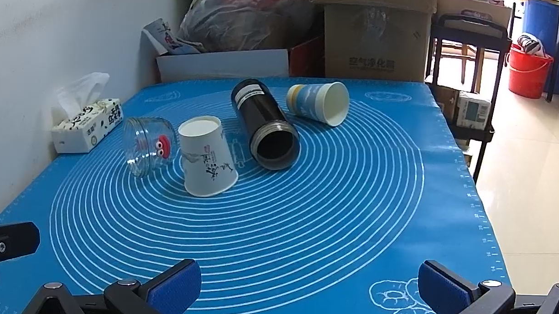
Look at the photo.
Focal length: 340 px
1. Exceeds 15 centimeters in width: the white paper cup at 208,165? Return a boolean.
False
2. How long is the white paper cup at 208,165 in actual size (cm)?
9.4
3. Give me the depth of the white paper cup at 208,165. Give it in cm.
37.4
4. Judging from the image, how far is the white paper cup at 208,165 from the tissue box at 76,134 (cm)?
30.8
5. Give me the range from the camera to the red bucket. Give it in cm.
185.8
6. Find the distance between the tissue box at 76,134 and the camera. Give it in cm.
47.3
